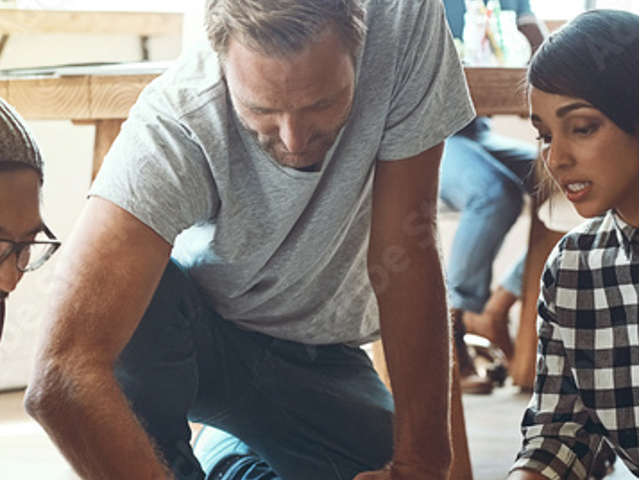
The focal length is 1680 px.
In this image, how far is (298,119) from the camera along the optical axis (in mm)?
1859

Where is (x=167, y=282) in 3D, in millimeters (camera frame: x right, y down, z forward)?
(-203, 56, 2227)

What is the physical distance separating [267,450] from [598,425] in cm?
49

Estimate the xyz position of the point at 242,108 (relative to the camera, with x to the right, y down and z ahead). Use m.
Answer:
(-0.09, -0.15, 1.91)

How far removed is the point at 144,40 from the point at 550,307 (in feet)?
11.3

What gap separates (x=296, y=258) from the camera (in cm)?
224

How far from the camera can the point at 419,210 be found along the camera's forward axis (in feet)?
7.04

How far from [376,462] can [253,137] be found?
48 centimetres

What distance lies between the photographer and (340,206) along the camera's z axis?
220 centimetres

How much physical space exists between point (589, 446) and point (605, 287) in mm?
190

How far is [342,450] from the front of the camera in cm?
227

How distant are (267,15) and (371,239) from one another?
42 cm

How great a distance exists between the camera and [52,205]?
507 centimetres

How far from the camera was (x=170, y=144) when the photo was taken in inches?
79.7

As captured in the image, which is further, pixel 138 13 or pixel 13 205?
pixel 138 13

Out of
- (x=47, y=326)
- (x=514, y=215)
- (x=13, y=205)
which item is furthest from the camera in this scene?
(x=514, y=215)

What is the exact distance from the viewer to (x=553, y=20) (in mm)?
6207

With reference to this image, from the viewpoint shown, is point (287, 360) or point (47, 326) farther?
point (287, 360)

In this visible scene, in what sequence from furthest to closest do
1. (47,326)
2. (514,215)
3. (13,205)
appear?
(514,215)
(47,326)
(13,205)

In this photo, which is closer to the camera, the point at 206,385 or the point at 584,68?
the point at 584,68

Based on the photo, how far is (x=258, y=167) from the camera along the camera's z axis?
84.4 inches

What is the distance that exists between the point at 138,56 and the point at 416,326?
3.34 meters

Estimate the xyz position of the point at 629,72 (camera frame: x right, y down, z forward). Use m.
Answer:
(0.35, -0.19, 1.92)
